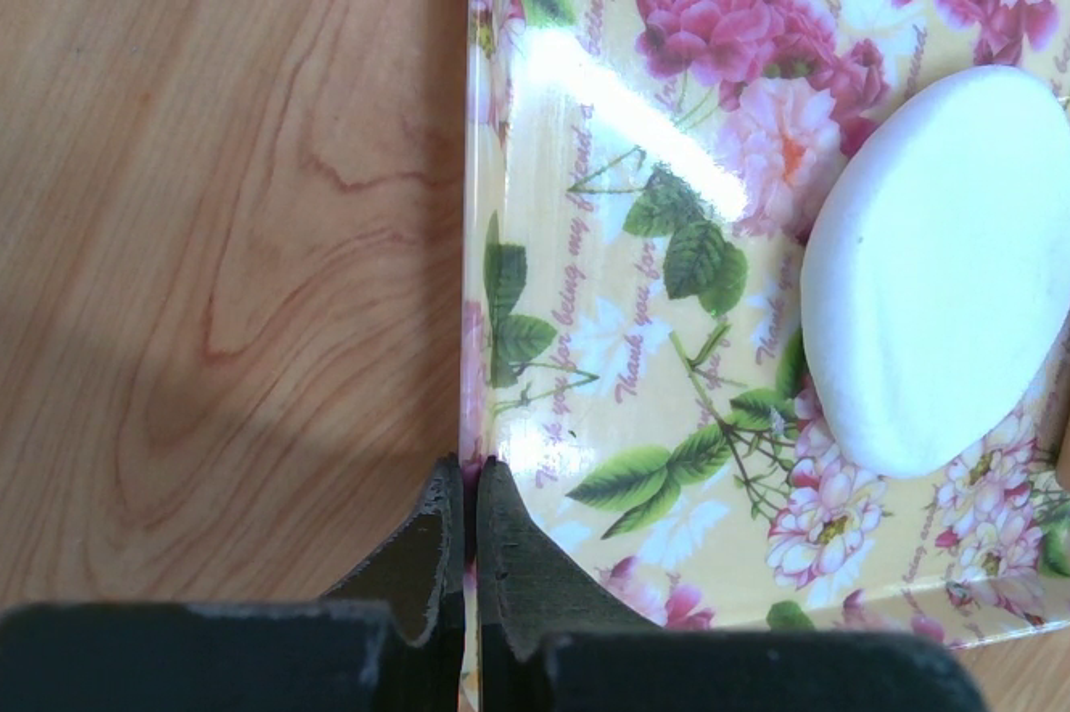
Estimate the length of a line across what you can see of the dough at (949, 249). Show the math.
Real span ≈ 9.1 cm
Opposite edges: (846, 457), (1035, 79)
Span in the image = sqrt((1035 - 846)^2 + (457 - 79)^2) = 423 px
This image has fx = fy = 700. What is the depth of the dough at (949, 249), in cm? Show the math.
Depth = focal length * real span / span in the image = 700 * 9.1 / 423 = 15.1 cm
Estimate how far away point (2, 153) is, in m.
0.11
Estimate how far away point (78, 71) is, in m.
0.11
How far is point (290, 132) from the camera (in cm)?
12.4
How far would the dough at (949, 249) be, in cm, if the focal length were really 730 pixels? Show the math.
Depth = focal length * real span / span in the image = 730 * 9.1 / 423 = 15.7 cm
